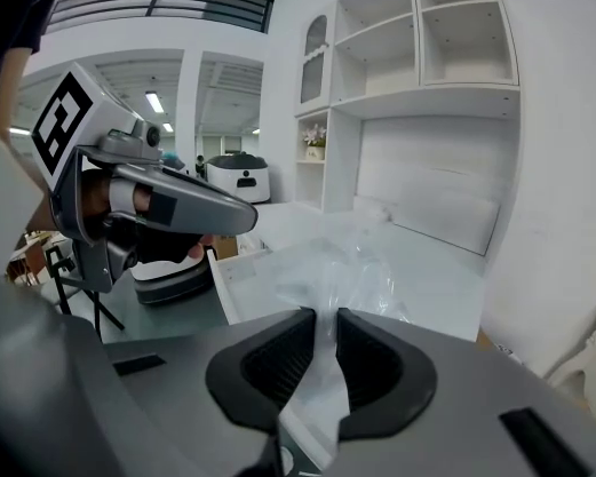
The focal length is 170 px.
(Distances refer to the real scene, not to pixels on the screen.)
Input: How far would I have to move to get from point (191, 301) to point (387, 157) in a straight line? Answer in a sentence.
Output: The distance of point (191, 301) from point (387, 157) is about 162 cm.
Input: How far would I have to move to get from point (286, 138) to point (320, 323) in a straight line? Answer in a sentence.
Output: The distance of point (286, 138) from point (320, 323) is about 160 cm.
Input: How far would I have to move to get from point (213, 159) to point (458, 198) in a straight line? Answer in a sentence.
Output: The distance of point (213, 159) from point (458, 198) is about 165 cm.
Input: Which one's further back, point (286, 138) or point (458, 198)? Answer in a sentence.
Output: Of point (286, 138) and point (458, 198), the camera is farther from point (286, 138).
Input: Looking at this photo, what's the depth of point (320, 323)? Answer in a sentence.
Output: Point (320, 323) is at a depth of 11 cm.
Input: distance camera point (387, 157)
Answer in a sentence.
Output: The camera sees point (387, 157) at a depth of 68 cm.
